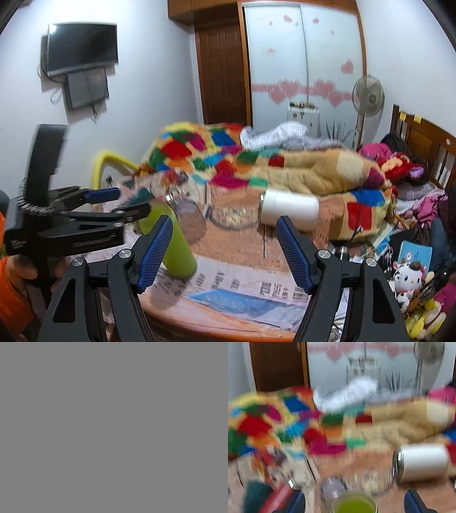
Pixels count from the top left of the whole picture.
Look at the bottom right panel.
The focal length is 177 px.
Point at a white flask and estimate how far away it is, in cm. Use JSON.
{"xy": [422, 463], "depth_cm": 40.7}
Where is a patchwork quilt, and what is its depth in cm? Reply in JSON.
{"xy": [297, 423], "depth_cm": 88.4}
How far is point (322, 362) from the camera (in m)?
1.959
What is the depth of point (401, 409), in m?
0.808
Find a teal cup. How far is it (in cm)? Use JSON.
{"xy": [256, 495], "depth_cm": 34.4}
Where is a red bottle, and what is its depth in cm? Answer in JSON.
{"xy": [274, 501], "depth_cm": 34.4}
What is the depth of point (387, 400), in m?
0.898
